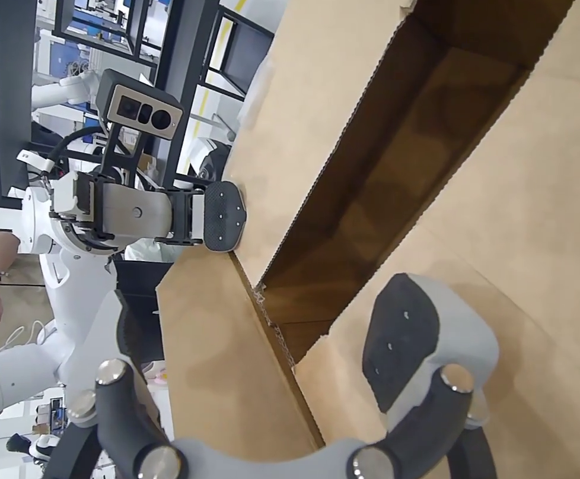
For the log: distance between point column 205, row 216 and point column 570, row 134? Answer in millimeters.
230 millimeters.

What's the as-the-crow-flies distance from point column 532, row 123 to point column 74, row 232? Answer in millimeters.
339 millimeters.

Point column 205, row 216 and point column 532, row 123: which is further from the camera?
Point column 205, row 216.

